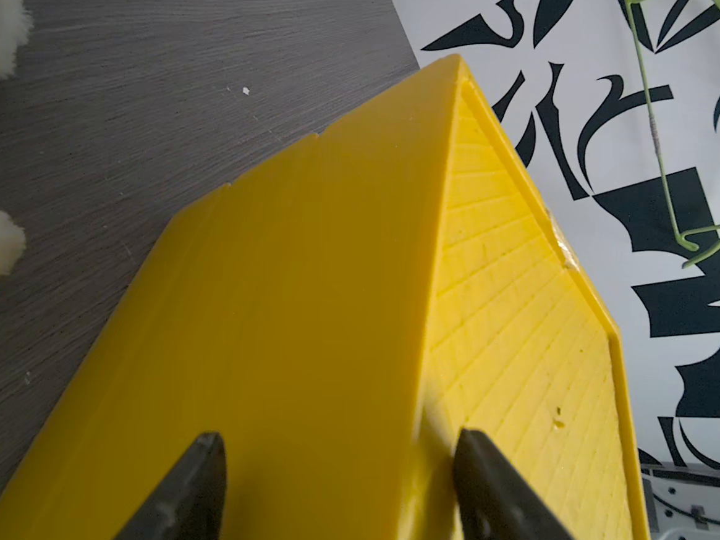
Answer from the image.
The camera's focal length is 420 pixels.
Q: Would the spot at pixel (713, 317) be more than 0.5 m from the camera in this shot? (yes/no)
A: yes
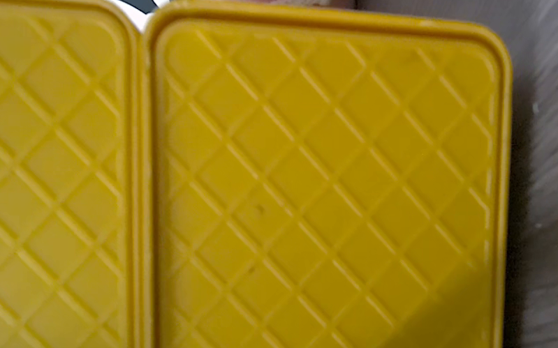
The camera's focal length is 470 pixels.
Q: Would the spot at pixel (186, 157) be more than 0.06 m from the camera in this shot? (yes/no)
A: yes
